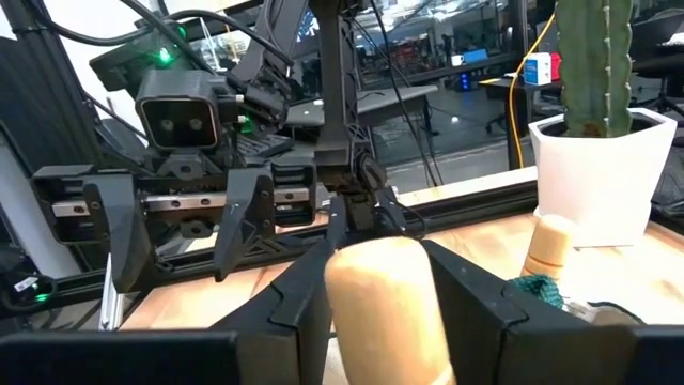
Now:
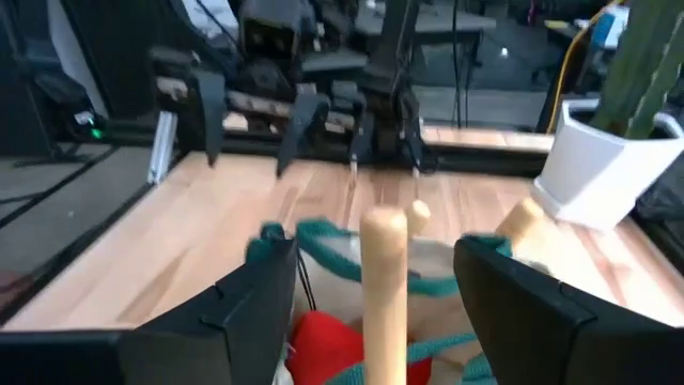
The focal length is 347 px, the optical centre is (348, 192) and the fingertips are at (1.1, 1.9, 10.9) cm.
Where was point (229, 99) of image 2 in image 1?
[147, 204]
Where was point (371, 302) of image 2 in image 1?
out of view
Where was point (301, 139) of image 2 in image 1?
[244, 225]
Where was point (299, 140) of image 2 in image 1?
[241, 227]
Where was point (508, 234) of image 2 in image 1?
[540, 269]
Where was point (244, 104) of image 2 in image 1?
[168, 206]
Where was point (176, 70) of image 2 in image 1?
[79, 188]
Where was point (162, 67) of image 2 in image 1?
[56, 189]
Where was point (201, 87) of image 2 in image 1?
[102, 194]
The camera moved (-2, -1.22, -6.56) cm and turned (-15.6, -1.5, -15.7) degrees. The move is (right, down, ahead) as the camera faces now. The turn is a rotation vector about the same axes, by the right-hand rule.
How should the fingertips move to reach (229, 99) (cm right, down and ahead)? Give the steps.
Match in image 1: (147, 204)
Lens distortion: small
Without the rotation = (147, 204) rotated by (15.6, 1.5, 15.7) degrees = (167, 53)
Parallax in x = 167 - 229 = -62 px
Pixels from centre = 167 - 348 = -181 px
Depth = (focal length * move right - pixels from centre * move ahead) / parallax = (347 * (-2) - (-181) * (-6.56)) / (-62) = (-694 - 1187.36) / (-62) = -1881.36 / (-62) = 30.3 cm
Right of the camera = (x - centre x) * depth / focal length = (229 - 348) * 30.3 / 347 = -10.4 cm
Down from the camera = (y - centre y) * depth / focal length = (99 - 192) * 30.3 / 347 = -8.1 cm
Offset = (right, down, depth) - fingertips = (-10.4, -8.1, 30.3) - (1.1, 1.9, 10.9) = (-11.5, -10.0, 19.4) cm
Between the fingers? no
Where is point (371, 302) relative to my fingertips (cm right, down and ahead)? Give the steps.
Match in image 1: out of view, so can't triangulate
Depth by eye: about 11.7 cm
Right of the camera = (x - centre x) * depth / focal length = (371 - 348) * 11.7 / 347 = 0.8 cm
Down from the camera = (y - centre y) * depth / focal length = (302 - 192) * 11.7 / 347 = 3.7 cm
Offset = (right, down, depth) - fingertips = (0.8, 3.7, 11.7) - (1.1, 1.9, 10.9) = (-0.3, 1.8, 0.8) cm
Between the fingers? no
